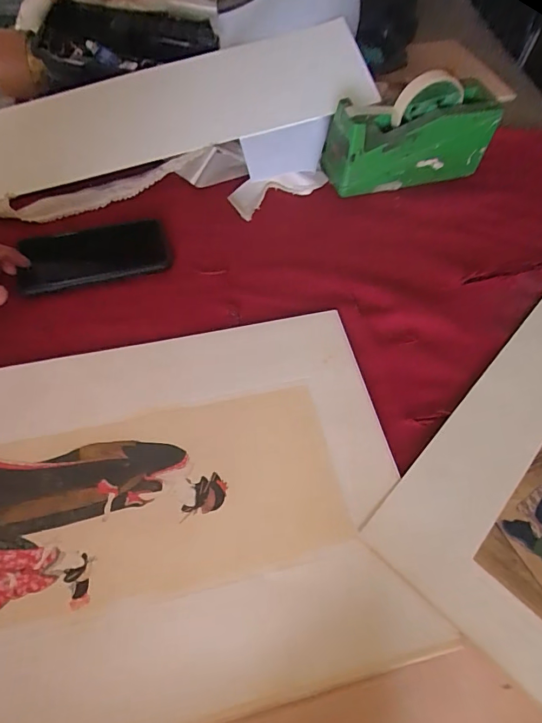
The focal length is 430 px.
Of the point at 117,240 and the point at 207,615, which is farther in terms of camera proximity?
the point at 117,240

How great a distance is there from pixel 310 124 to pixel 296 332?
11.31 inches

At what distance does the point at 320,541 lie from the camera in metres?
0.340

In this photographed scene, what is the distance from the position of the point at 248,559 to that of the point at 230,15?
2.680 ft

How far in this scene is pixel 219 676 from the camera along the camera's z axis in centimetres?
29.2

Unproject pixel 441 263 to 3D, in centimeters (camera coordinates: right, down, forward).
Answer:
(20.1, -11.6, 50.5)

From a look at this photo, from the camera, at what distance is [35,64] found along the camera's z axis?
64.8cm

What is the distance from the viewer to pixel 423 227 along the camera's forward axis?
0.534 metres

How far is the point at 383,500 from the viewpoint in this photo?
357mm

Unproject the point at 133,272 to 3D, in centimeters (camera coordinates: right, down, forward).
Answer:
(-15.3, -9.9, 47.6)

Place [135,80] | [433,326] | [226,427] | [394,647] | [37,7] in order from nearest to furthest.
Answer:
[394,647], [226,427], [433,326], [135,80], [37,7]

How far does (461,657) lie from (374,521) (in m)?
0.104

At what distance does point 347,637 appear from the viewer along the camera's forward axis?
1.002 ft

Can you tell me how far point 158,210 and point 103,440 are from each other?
11.86 inches

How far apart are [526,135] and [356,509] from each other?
62.1 cm

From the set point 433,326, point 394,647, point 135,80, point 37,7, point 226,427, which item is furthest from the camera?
point 37,7

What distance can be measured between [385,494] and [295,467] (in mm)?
79

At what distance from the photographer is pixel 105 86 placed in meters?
0.609

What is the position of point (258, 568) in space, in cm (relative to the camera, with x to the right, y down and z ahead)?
(-0.9, 15.9, 32.8)

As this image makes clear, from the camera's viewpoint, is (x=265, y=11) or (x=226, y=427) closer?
(x=226, y=427)

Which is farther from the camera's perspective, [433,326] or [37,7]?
[37,7]

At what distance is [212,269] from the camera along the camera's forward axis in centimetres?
49.0

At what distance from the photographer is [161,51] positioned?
68.0 centimetres
